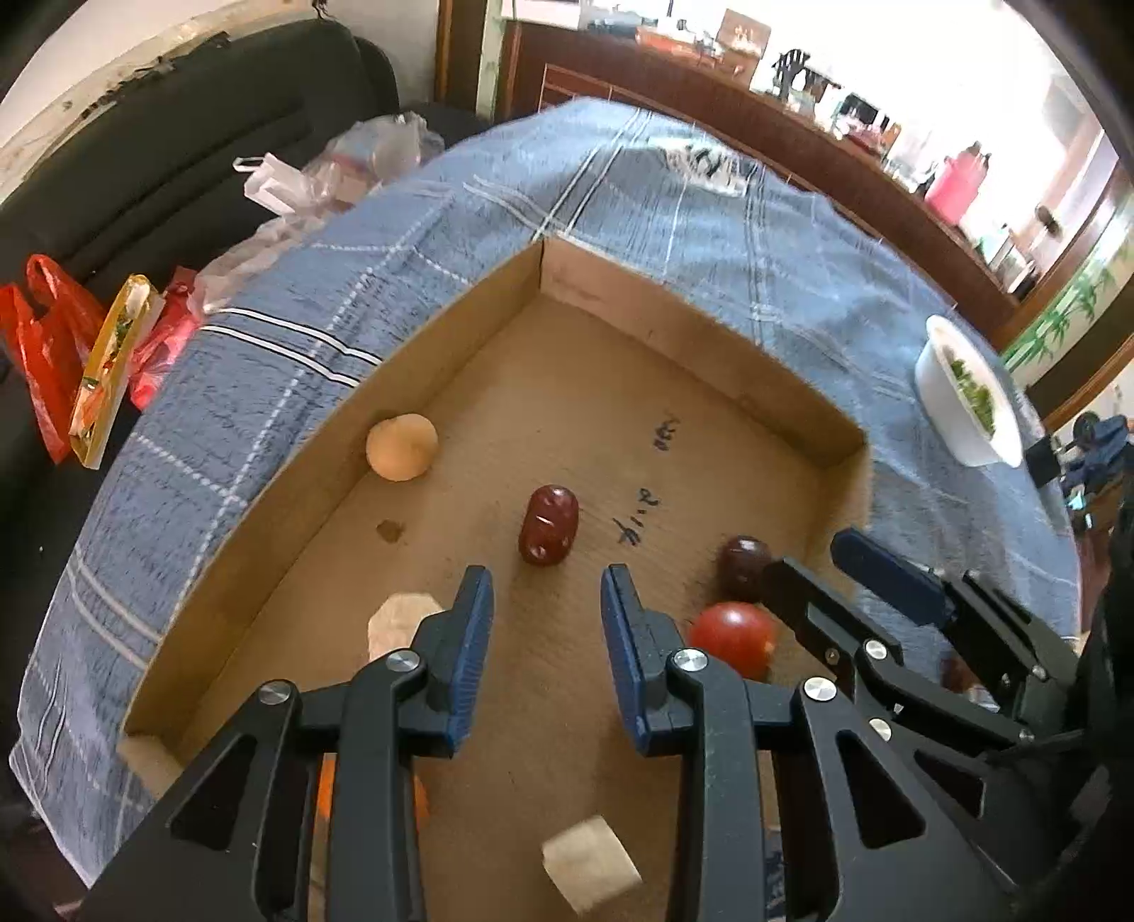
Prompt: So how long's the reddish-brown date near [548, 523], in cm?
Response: I'd guess 3.0 centimeters.

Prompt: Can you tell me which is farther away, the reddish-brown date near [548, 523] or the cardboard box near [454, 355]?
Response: The cardboard box is deeper.

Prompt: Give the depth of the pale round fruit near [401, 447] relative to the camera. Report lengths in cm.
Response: Approximately 15.8 centimeters.

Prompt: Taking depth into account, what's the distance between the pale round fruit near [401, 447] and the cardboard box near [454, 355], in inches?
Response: My estimate is 2.2 inches.

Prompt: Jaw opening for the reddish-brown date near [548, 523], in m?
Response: It's about 0.020 meters across.

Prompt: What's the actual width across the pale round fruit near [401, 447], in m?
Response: I'd put it at 0.029 meters.

